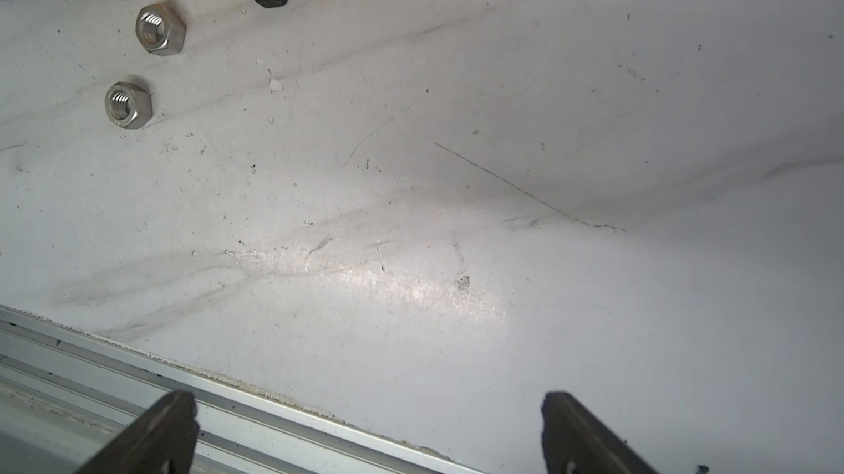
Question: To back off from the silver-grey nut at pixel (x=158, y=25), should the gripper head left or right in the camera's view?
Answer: right

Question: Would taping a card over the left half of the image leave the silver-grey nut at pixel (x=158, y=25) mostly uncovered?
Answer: no

